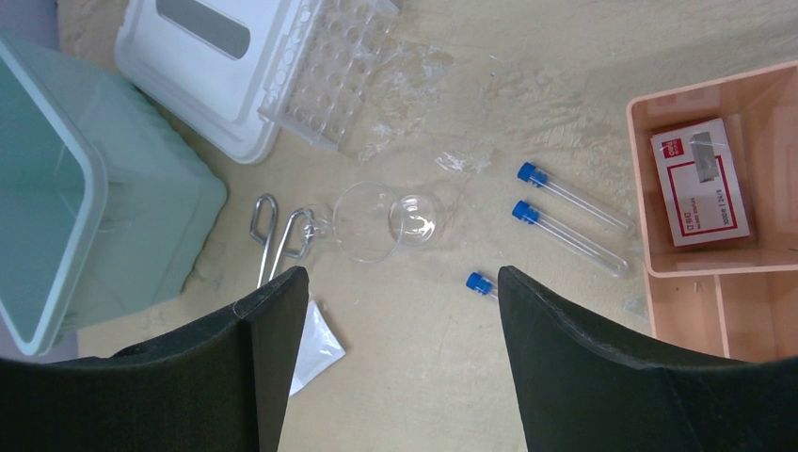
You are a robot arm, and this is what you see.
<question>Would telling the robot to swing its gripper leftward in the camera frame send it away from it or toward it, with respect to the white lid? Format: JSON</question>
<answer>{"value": "toward it"}</answer>
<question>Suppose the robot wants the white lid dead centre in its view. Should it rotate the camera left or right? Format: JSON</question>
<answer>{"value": "left"}</answer>
